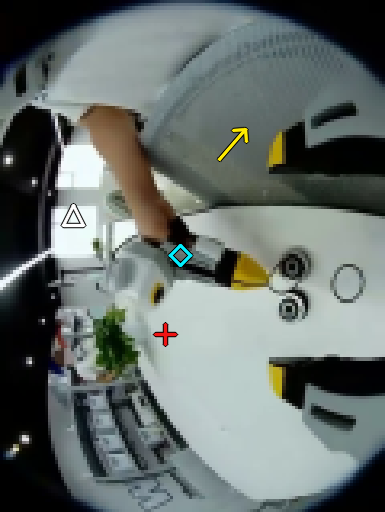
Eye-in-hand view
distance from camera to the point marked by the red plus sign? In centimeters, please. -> 59.7 cm.
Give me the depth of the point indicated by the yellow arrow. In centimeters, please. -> 15.9 cm.
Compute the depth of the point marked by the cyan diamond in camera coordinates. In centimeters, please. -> 19.4 cm.
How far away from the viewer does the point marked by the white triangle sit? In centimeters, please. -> 416.9 cm.
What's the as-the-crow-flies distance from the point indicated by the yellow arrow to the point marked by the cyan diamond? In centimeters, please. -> 17.7 cm.
